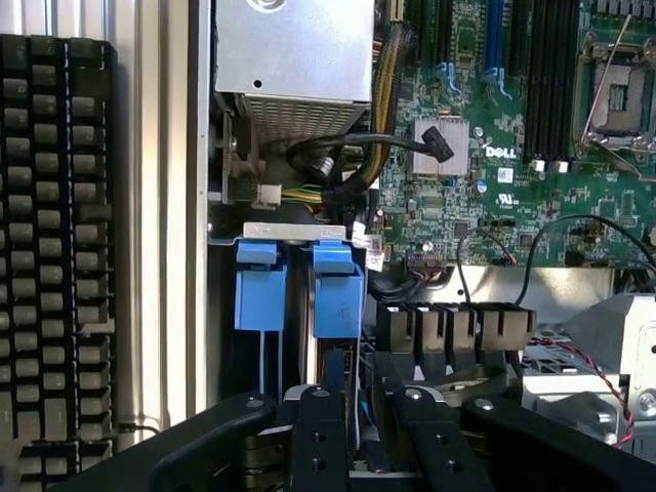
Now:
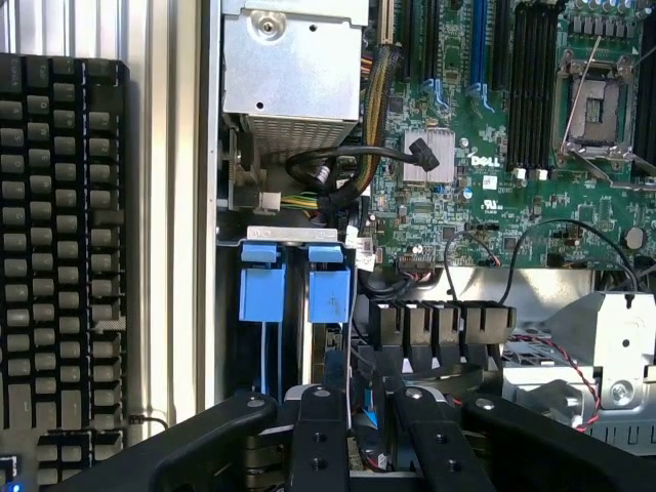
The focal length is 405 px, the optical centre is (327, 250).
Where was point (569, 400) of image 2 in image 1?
[601, 416]
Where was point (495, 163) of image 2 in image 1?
[511, 154]
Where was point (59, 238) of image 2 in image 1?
[41, 234]
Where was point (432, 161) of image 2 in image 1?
[446, 151]
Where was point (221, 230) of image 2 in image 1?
[214, 226]
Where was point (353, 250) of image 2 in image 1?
[362, 250]
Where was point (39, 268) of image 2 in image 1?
[19, 266]
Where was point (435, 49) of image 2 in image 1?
[448, 31]
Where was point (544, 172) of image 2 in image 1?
[565, 164]
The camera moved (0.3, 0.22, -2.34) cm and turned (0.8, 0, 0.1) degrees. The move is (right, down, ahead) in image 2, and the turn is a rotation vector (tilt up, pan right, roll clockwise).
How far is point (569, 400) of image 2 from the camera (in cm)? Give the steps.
In image 1: (601, 416)
Lens distortion: small
Without the rotation = (601, 416) rotated by (-0.8, 0, -0.1) degrees = (603, 422)
Parallax in x = 603 - 569 = 34 px
Pixels from centre = 603 - 327 = 276 px
Depth = (focal length * move right - pixels from centre * move ahead) / parallax = (405 * 0.3 - 276 * (-2.34)) / 34 = (121.5 - (-645.84)) / 34 = 767.34 / 34 = 22.6 cm
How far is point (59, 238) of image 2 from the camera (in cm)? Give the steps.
In image 1: (41, 234)
Lens distortion: small
Without the rotation = (41, 234) rotated by (-0.8, 0, -0.1) degrees = (41, 240)
Parallax in x = 41 - 59 = -18 px
Pixels from centre = 41 - 327 = -286 px
Depth = (focal length * move right - pixels from centre * move ahead) / parallax = (405 * 0.3 - (-286) * (-2.34)) / (-18) = (121.5 - 669.24) / (-18) = -547.74 / (-18) = 30.4 cm
